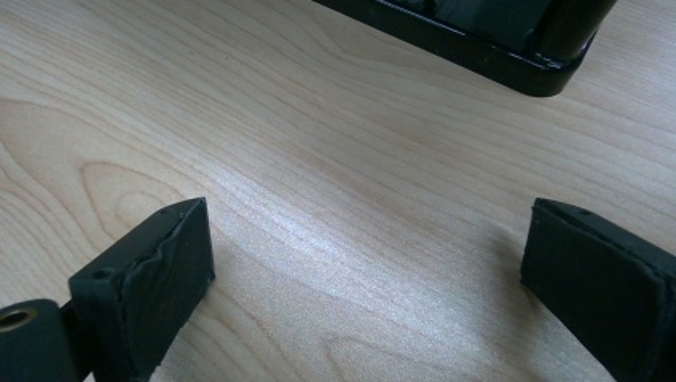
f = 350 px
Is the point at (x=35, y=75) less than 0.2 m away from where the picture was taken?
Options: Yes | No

Yes

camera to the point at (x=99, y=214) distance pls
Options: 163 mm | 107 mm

107 mm

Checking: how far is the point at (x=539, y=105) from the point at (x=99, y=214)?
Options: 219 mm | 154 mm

154 mm

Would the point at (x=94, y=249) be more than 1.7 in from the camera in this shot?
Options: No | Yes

Yes

